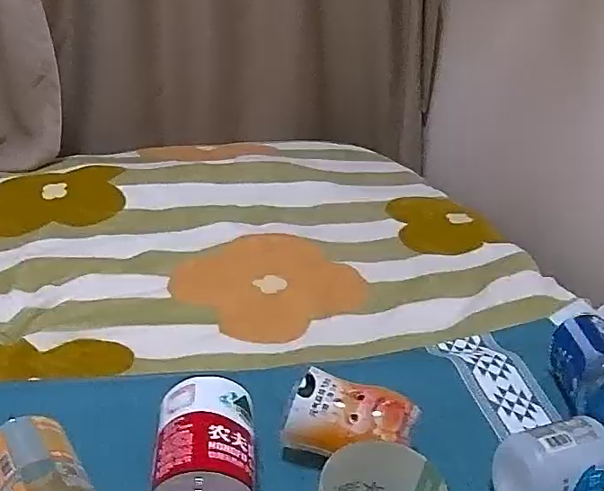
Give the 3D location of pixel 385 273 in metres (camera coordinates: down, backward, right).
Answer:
(0.041, -1.039, 0.129)

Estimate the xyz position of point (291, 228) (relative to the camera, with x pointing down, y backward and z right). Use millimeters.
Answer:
(-28, -1141, -17)

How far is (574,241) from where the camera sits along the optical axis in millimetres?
1202

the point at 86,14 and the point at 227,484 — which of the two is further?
the point at 86,14

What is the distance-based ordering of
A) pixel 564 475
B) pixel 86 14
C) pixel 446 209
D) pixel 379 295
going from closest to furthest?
1. pixel 564 475
2. pixel 379 295
3. pixel 446 209
4. pixel 86 14

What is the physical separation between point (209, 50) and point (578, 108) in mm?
813

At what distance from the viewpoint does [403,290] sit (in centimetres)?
100.3

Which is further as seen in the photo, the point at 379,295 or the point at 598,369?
the point at 379,295

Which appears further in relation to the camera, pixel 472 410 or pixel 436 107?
pixel 436 107

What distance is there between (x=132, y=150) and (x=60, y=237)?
1.728 feet

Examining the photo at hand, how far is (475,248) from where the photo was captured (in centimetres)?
111.1

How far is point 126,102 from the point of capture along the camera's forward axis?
4.905ft

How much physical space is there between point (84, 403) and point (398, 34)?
1.351 meters

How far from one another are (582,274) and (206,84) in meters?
0.920

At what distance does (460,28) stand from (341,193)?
0.522 m

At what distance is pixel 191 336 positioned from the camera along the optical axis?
0.862 metres

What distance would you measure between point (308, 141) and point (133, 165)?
17.71 inches

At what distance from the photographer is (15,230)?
1.067 m

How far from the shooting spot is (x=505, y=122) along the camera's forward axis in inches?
53.60

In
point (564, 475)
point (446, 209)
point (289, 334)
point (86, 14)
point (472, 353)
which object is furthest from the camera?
point (86, 14)

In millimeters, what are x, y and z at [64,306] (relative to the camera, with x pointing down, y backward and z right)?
(81, -895, -331)

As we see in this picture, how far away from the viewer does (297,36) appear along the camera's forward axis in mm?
1555

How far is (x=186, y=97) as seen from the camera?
1.546 metres
